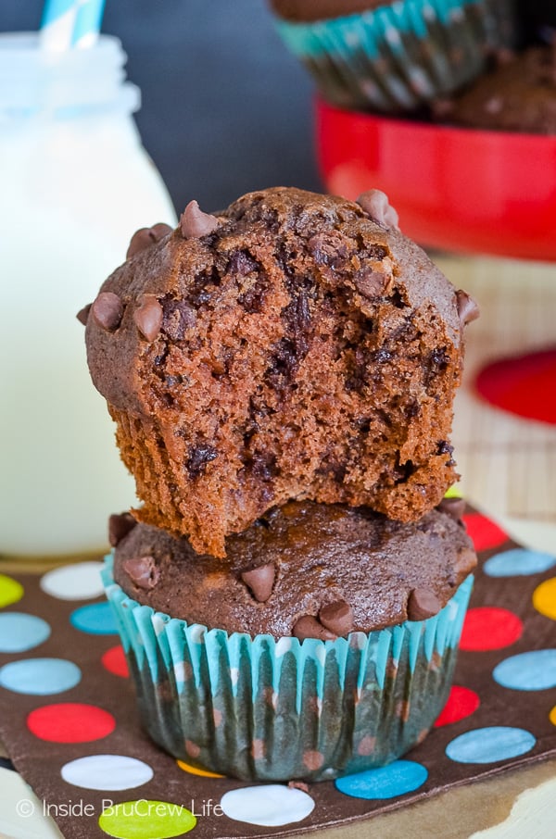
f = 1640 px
the bitten chocolate muffin at (278, 363) range from camera = 30.7 cm
the teal polka dot cupcake liner at (286, 691) range from camera = 31.3 cm
the bitten chocolate muffin at (278, 363) width across = 6.8 cm
measured distance the teal polka dot cupcake liner at (286, 691) to the bitten chocolate muffin at (278, 363) = 6.3 cm
